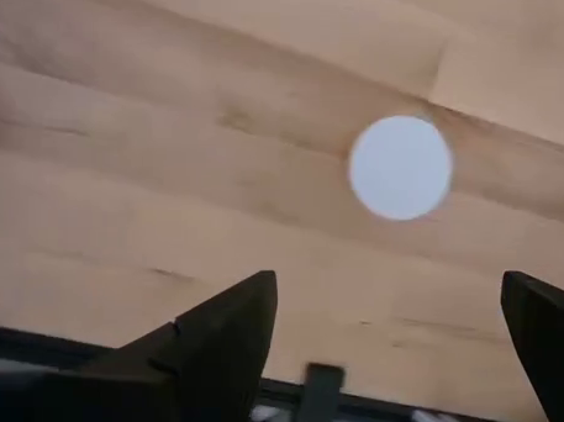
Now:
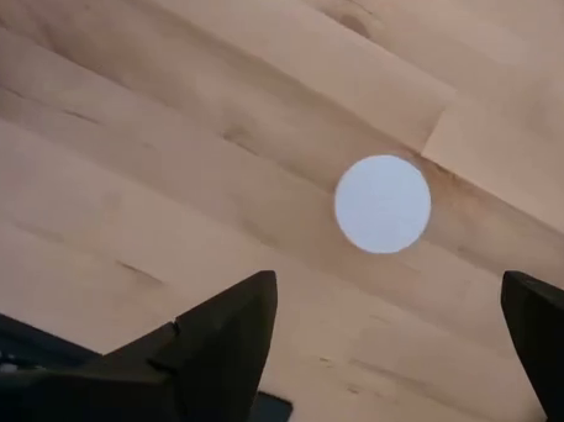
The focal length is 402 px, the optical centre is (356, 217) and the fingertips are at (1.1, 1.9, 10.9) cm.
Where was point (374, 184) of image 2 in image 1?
[388, 150]
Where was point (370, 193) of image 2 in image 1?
[388, 161]
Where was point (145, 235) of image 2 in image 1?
[163, 237]
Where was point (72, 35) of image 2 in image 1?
[39, 49]
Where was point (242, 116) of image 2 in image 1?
[238, 99]
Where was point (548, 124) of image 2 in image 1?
[560, 39]
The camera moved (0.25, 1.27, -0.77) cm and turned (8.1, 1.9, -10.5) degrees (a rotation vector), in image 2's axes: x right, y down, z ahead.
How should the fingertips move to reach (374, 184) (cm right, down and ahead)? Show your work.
Same point in image 1: (388, 150)
Lens distortion: small
Without the rotation = (388, 150) rotated by (-8.1, -1.9, 10.5) degrees = (381, 213)
Shift in y = 213 - 184 = 29 px
Pixels from centre = 213 - 217 = -4 px
Depth = (focal length * move down - pixels from centre * move ahead) / shift = (402 * 1.27 - (-4) * (-0.77)) / 29 = (510.54 - 3.08) / 29 = 507.46 / 29 = 17.5 cm
Right of the camera = (x - centre x) * depth / focal length = (374 - 356) * 17.5 / 402 = 0.8 cm
Down from the camera = (y - centre y) * depth / focal length = (184 - 217) * 17.5 / 402 = -1.4 cm
From the fingertips = (right, down, depth) - fingertips = (0.8, -1.4, 17.5) - (1.1, 1.9, 10.9) = (-0.3, -3.3, 6.6) cm
Would closing now pinch that exact spot? no
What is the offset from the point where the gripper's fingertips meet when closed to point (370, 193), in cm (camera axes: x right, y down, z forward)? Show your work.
Same point in image 1: (388, 161)
Lens distortion: small
Without the rotation = (388, 161) rotated by (-8.1, -1.9, 10.5) degrees = (379, 223)
Shift in y = 223 - 193 = 30 px
Pixels from centre = 223 - 217 = 6 px
Depth = (focal length * move down - pixels from centre * move ahead) / shift = (402 * 1.27 - 6 * (-0.77)) / 30 = (510.54 - (-4.62)) / 30 = 515.16 / 30 = 17.2 cm
Right of the camera = (x - centre x) * depth / focal length = (370 - 356) * 17.2 / 402 = 0.6 cm
Down from the camera = (y - centre y) * depth / focal length = (193 - 217) * 17.2 / 402 = -1.0 cm
From the fingertips = (right, down, depth) - fingertips = (0.6, -1.0, 17.2) - (1.1, 1.9, 10.9) = (-0.5, -2.9, 6.3) cm
Would closing now pinch that exact spot? no
